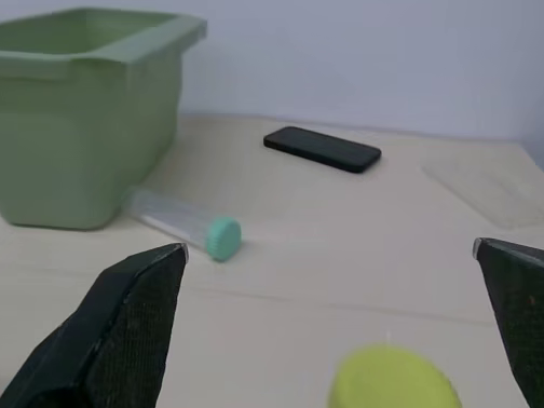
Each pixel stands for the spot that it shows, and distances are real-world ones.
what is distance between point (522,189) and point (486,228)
roughly 12.7 centimetres
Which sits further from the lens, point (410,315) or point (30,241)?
point (30,241)
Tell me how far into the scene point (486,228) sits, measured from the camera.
roughly 41.2 centimetres
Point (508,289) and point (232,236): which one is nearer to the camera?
point (508,289)
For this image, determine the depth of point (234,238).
roughly 35.7 centimetres
